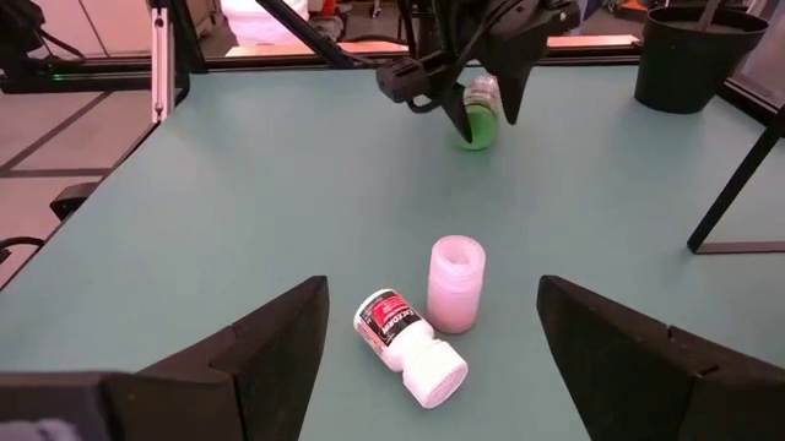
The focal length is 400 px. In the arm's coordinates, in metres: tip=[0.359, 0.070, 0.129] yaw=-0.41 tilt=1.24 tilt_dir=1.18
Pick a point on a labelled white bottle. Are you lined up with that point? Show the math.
Labelled white bottle: pixel (411, 343)
Going straight down, the gripper lands: below the picture
Offset right in the picture ≈ -0.006 m
Offset up in the picture ≈ 0.053 m
Picture right, in the arm's axes = (cos(yaw), sin(yaw)) = (cos(-0.41), sin(-0.41)) = (0.917, -0.399)
Picture up, in the arm's axes = (-sin(yaw), cos(yaw)) = (0.399, 0.917)
Move = offset right × picture right + offset up × picture up = -0.006 × (0.917, -0.399) + 0.053 × (0.399, 0.917) = (0.016, 0.051) m
Goal = tip + move = (0.359, 0.070) + (0.016, 0.051) = (0.375, 0.121) m
Distance to move = √(0.016² + 0.051²) = 0.053 m
Lined up (within 0.02 m)? 0.053 ≥ 0.02, so no
